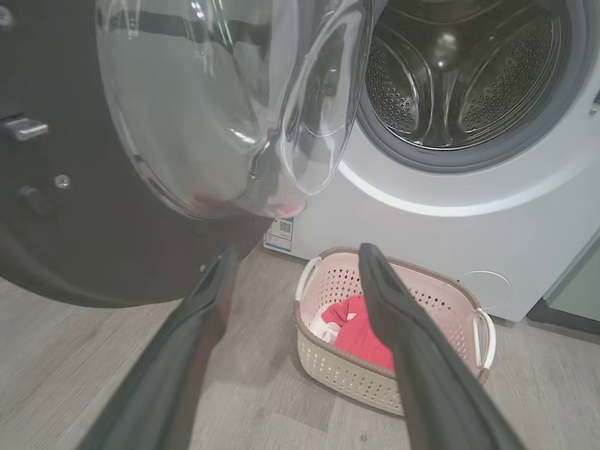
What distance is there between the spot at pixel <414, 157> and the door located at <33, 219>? 544 mm
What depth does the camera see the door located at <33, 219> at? 161 mm
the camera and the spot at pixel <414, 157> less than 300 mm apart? no
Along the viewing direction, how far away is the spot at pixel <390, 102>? 546 mm
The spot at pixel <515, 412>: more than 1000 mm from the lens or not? no
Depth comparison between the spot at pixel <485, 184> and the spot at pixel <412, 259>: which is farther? the spot at pixel <412, 259>
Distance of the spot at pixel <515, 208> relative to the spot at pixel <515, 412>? 374 mm
